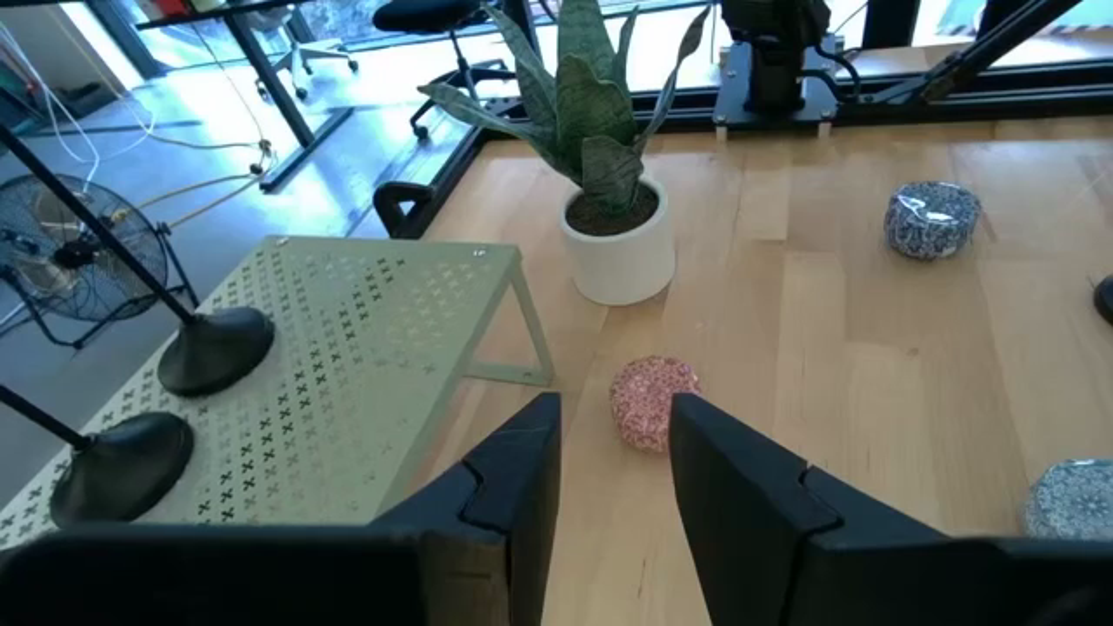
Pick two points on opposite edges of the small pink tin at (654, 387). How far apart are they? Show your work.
Real size: about 6.6 cm
Edges: (624, 441), (672, 358)
Size in pixels = sqrt((672 - 624)^2 + (441 - 358)^2) = 96 px
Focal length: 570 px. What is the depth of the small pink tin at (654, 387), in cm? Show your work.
Distance from the camera = focal length * real size / size in pixels = 570 * 6.6 / 96 = 39.2 cm
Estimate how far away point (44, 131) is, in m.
3.90
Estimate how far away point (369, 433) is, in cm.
27.8
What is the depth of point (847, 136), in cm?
59.6
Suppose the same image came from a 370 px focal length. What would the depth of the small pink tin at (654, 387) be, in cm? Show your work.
Distance from the camera = focal length * real size / size in pixels = 370 * 6.6 / 96 = 25.4 cm
